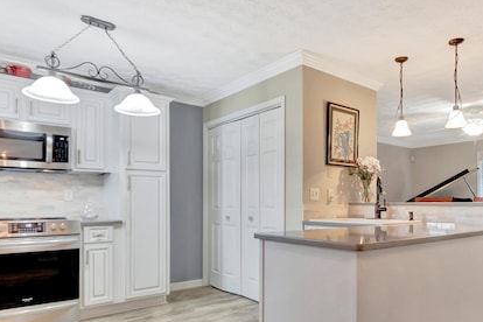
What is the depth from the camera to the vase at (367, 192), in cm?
364.8
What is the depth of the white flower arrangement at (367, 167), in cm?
357.2
